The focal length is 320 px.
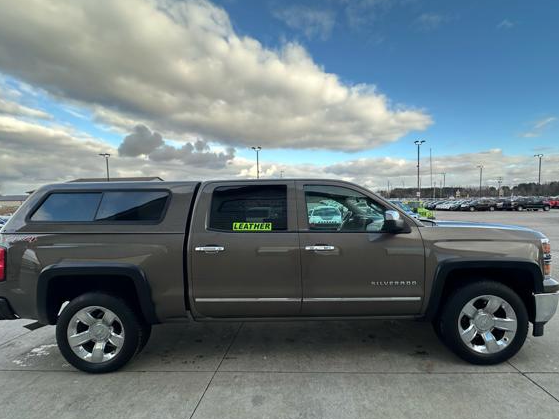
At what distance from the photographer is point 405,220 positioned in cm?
318

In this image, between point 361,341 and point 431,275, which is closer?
point 431,275

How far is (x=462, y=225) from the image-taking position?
128 inches

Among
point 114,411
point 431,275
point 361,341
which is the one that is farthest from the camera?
point 361,341

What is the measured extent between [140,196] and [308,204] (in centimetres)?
172

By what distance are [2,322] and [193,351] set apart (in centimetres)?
315

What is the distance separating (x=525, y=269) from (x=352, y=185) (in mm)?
1873

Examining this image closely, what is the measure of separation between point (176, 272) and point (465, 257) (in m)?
2.83

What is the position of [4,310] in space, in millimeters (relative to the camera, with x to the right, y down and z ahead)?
(-2701, 998, 3247)

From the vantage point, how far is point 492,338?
9.90 ft

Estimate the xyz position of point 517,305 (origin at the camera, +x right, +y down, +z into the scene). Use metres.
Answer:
(2.32, 0.94, 2.98)

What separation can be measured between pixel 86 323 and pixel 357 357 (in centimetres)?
272

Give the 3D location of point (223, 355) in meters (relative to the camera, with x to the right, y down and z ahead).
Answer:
(-0.59, 1.56, 3.39)

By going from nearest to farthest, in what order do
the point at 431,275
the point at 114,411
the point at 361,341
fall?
the point at 114,411
the point at 431,275
the point at 361,341

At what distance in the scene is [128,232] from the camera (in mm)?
3174

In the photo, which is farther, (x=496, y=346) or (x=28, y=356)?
(x=28, y=356)

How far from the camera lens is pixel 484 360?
2.99m

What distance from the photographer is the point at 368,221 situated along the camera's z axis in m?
3.21

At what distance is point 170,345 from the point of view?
3.70m

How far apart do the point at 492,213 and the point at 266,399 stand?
1602 inches

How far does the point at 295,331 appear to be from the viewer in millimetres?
3953

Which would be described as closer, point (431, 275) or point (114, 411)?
point (114, 411)

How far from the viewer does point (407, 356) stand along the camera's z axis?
10.5 ft
